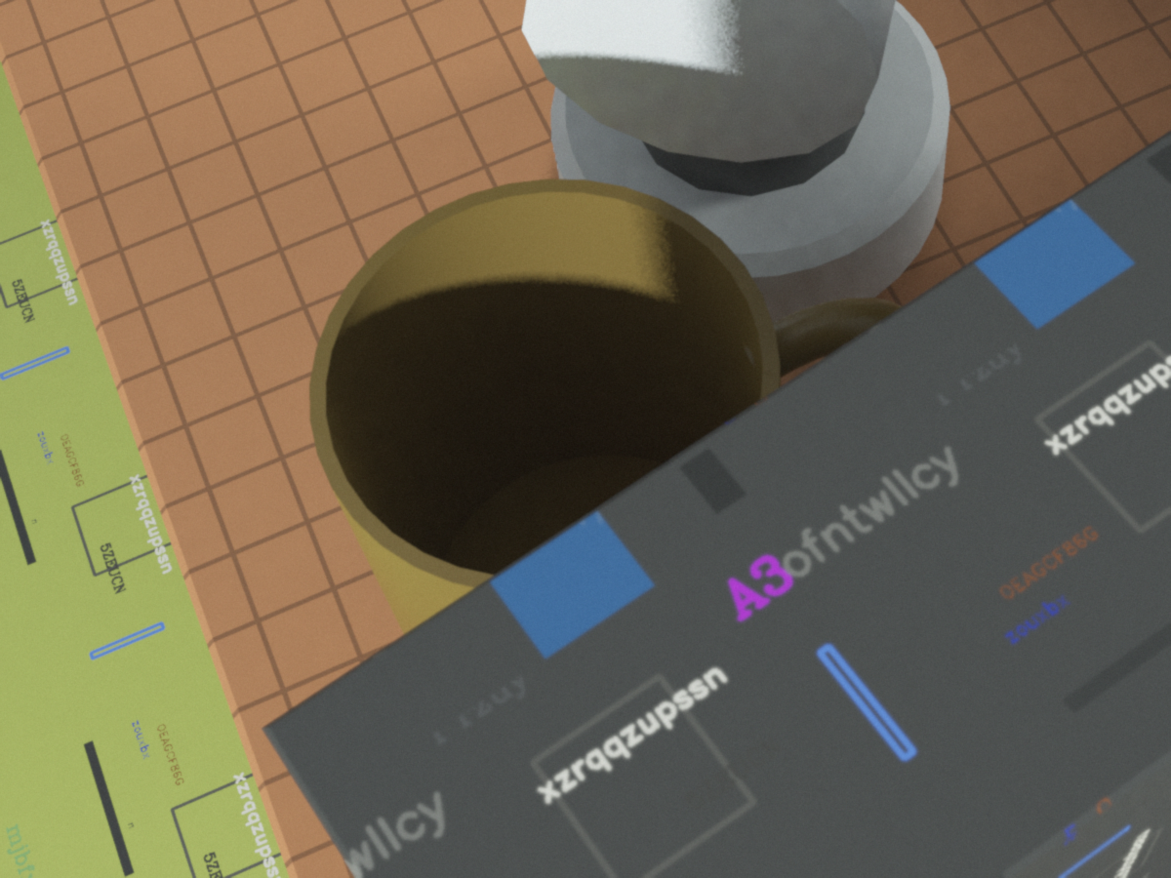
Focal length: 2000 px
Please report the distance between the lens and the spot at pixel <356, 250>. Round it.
0.51 m
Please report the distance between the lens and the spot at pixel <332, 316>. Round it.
0.37 m
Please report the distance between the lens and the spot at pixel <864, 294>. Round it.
0.48 m
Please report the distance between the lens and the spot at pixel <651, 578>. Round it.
0.23 m
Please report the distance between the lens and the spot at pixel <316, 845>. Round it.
0.44 m
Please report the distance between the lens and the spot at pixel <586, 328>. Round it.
0.42 m
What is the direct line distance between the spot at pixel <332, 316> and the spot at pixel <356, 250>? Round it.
0.15 m
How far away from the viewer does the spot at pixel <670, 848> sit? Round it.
0.21 m
